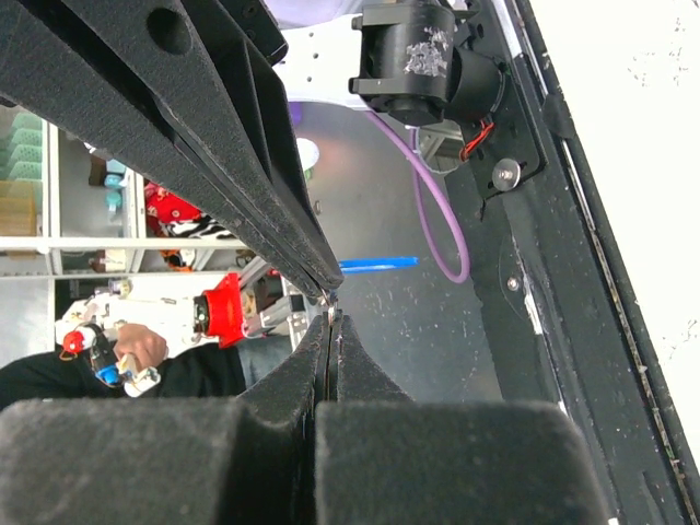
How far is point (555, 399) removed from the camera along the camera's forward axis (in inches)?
14.35

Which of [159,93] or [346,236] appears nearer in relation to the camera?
[159,93]

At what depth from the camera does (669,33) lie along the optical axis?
289mm

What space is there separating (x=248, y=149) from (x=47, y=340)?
2482 mm

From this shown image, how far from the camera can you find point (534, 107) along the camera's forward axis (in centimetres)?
37.7

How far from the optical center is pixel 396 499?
29 mm

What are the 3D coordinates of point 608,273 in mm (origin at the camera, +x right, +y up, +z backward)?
(198, -7, -330)

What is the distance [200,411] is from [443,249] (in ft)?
1.491

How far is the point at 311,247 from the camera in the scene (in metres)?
0.126

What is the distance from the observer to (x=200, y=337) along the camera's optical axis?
1.031 meters

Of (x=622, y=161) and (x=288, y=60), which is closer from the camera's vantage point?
(x=622, y=161)

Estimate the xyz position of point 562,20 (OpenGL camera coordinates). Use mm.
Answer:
(174, 203, -351)

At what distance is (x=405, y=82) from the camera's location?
318 millimetres

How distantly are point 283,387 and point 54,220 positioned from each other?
1.997 metres

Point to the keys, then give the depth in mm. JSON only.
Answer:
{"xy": [331, 314], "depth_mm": 137}

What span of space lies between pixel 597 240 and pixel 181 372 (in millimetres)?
1029

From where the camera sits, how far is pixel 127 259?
2020 millimetres

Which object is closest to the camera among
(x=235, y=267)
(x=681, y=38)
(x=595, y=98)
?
(x=681, y=38)
